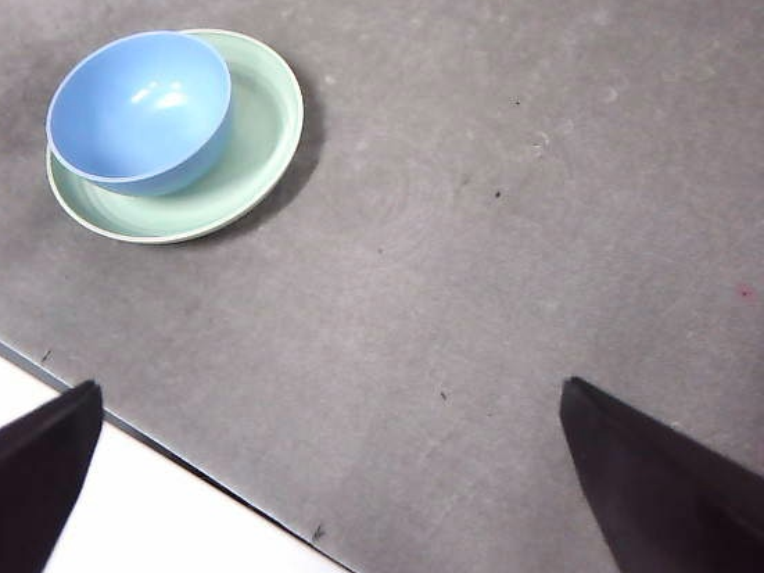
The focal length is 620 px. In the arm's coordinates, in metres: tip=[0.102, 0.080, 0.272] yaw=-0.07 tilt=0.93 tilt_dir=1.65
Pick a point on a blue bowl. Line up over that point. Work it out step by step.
Blue bowl: pixel (136, 120)
Where the gripper would land: (423, 546)
Offset right in the picture ~ -0.202 m
Offset up in the picture ~ 0.305 m
Picture right, in the arm's axes = (cos(yaw), sin(yaw)) = (cos(-0.07), sin(-0.07)) = (0.998, -0.070)
Picture up, in the arm's axes = (-sin(yaw), cos(yaw)) = (0.070, 0.998)
Move = offset right * picture right + offset up * picture up = -0.202 * (0.998, -0.070) + 0.305 * (0.070, 0.998) = (-0.180, 0.319) m
Goal = tip + move = (0.102, 0.080) + (-0.180, 0.319) = (-0.078, 0.399) m
Distance to move = sqrt((-0.180)**2 + 0.319**2) = 0.366 m
Lined up already (within 0.02 m)? 0.366 >= 0.02, so no
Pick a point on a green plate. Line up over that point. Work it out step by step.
Green plate: pixel (266, 99)
Where the gripper would land: (423, 546)
Offset right in the picture ~ -0.099 m
Offset up in the picture ~ 0.319 m
Picture right, in the arm's axes = (cos(yaw), sin(yaw)) = (cos(-0.07), sin(-0.07)) = (0.998, -0.070)
Picture up, in the arm's axes = (-sin(yaw), cos(yaw)) = (0.070, 0.998)
Move = offset right * picture right + offset up * picture up = -0.099 * (0.998, -0.070) + 0.319 * (0.070, 0.998) = (-0.076, 0.325) m
Goal = tip + move = (0.102, 0.080) + (-0.076, 0.325) = (0.026, 0.405) m
Distance to move = sqrt((-0.076)**2 + 0.325**2) = 0.334 m
Lined up already (within 0.02 m)? 0.334 >= 0.02, so no
